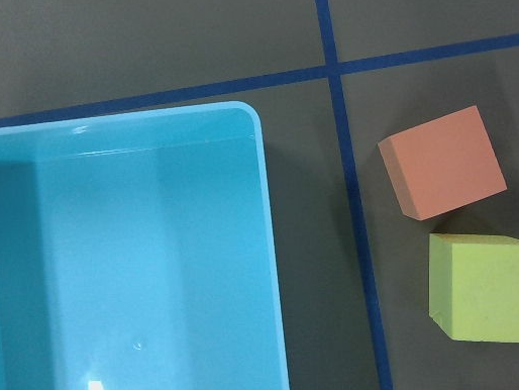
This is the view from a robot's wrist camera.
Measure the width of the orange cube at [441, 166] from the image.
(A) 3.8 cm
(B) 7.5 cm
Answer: B
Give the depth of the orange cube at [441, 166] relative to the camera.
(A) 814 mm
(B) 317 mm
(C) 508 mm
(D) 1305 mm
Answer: B
